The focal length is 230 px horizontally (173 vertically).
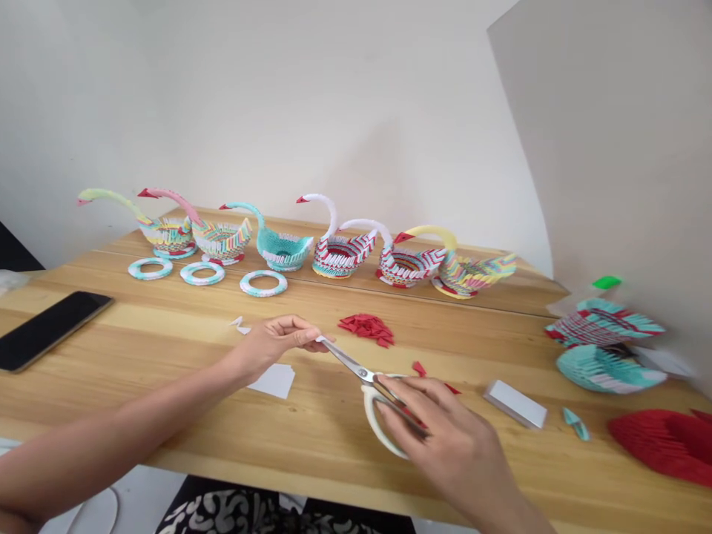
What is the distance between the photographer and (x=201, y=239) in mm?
441

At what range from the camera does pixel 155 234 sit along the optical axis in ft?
1.330

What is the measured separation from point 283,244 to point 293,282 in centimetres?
12.8

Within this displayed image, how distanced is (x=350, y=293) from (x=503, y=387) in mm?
299

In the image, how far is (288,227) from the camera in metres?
0.815

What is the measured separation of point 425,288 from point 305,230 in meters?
0.466

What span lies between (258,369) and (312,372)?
0.117m

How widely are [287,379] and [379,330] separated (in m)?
0.195

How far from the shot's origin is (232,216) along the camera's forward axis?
20.59 inches

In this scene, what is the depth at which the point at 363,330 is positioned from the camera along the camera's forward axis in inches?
17.02

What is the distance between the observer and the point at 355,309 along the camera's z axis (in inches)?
19.29

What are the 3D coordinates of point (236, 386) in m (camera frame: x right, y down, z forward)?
(-0.127, 0.171, 0.228)

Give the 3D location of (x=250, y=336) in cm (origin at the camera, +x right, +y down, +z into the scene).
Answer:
(-12.2, 11.0, 25.2)

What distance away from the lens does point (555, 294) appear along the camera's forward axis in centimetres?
77.8

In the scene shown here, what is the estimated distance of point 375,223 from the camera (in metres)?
0.502

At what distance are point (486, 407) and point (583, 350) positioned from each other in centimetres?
22.8

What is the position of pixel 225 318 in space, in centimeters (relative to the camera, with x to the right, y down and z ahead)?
(-22.6, 12.1, 36.6)

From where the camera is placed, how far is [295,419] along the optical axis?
0.952ft
